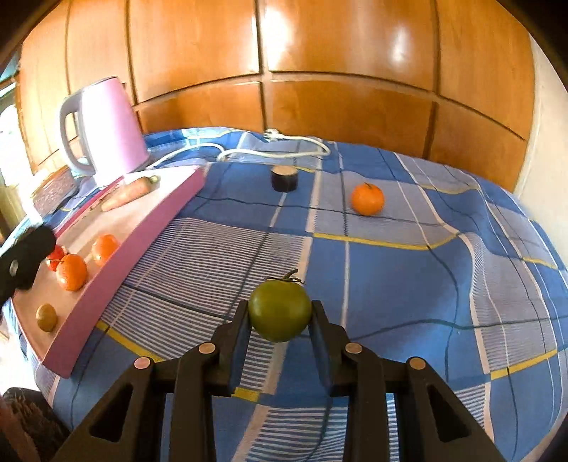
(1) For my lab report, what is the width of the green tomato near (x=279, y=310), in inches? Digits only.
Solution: 1.3
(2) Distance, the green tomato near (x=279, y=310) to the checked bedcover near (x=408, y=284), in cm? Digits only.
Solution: 12.7
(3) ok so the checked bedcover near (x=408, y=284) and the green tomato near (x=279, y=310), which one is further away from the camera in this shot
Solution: checked bedcover
